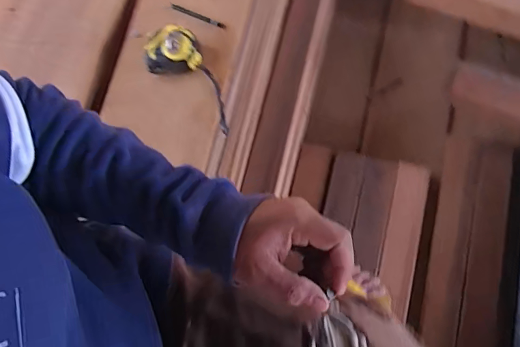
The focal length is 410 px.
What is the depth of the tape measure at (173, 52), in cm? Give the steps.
Edge pixels: (144, 55), (202, 55)
Actual size across the line of sight ≈ 9.2 cm
Size in pixels = 202 - 144 = 58 px
Depth = focal length * actual size / size in pixels = 410 * 9.2 / 58 = 65.0 cm
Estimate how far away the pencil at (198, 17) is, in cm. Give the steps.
Edge pixels: (170, 5), (226, 27)
Actual size across the line of sight ≈ 10.2 cm
Size in pixels = sqrt((226 - 170)^2 + (27 - 5)^2) = 60 px
Depth = focal length * actual size / size in pixels = 410 * 10.2 / 60 = 69.7 cm
